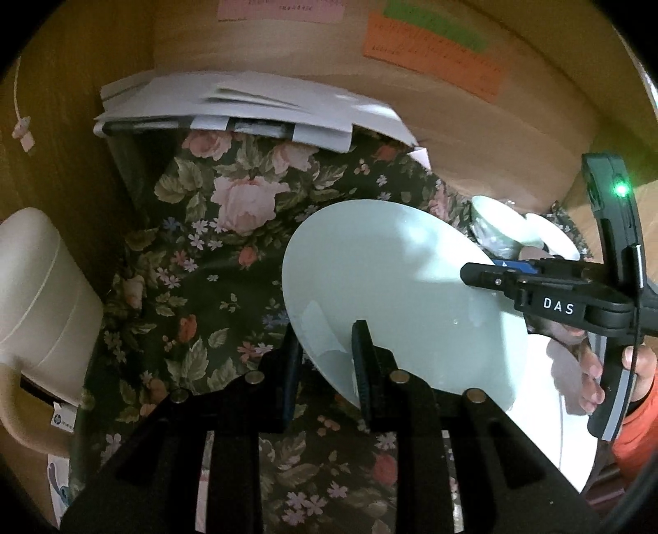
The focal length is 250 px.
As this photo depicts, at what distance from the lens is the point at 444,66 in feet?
0.74

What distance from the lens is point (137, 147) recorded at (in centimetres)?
17.9

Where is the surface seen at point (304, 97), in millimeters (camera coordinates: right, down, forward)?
(-19, -129, 163)

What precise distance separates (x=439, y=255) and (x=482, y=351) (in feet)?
0.29

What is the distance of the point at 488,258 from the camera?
196 mm

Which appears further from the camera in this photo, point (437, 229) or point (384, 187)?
point (384, 187)

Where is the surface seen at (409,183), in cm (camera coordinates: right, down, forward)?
(8.3, -8.5, 24.5)

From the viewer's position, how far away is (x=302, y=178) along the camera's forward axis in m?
0.19

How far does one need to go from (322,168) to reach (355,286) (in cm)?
10.0

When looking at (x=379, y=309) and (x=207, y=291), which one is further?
(x=207, y=291)

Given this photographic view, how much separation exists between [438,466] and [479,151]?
42.0cm

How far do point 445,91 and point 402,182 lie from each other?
17.3 cm

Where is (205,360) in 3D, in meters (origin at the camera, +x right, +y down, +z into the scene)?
(-0.089, 0.070, 0.158)

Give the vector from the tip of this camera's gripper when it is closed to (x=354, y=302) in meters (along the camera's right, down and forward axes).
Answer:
(0.015, -0.012, 0.020)

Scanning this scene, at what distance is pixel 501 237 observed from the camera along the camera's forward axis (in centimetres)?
29.2

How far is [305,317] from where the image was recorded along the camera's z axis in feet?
0.41

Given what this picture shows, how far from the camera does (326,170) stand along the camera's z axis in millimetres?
196

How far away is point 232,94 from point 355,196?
137 mm

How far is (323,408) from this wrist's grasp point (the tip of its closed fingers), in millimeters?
68

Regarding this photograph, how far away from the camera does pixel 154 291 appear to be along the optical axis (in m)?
0.18

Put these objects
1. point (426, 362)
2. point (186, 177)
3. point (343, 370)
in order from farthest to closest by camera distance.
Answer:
1. point (186, 177)
2. point (426, 362)
3. point (343, 370)

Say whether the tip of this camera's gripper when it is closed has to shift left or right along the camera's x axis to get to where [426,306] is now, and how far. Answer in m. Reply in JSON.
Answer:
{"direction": "right", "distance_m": 0.070}

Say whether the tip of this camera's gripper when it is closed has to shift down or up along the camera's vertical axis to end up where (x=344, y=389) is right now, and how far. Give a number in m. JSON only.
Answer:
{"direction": "down", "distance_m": 0.023}

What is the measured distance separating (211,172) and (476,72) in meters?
0.35

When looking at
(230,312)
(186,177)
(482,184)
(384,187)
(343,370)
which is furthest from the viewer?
(482,184)

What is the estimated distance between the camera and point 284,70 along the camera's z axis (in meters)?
0.23

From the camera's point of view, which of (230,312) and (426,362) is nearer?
(426,362)
